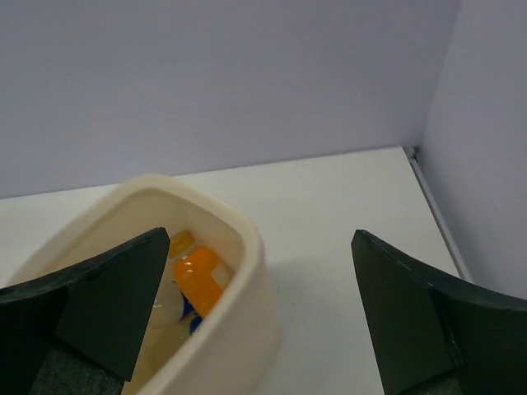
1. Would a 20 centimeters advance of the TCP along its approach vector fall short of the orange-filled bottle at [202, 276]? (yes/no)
No
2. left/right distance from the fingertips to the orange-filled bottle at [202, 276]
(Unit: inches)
For the orange-filled bottle at [202, 276]: 3.4 inches left.
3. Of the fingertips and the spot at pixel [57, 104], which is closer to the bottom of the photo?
The fingertips are nearer the bottom of the photo than the spot at pixel [57, 104].
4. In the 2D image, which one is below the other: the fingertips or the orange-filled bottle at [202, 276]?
The orange-filled bottle at [202, 276] appears below the fingertips in the 2D image.
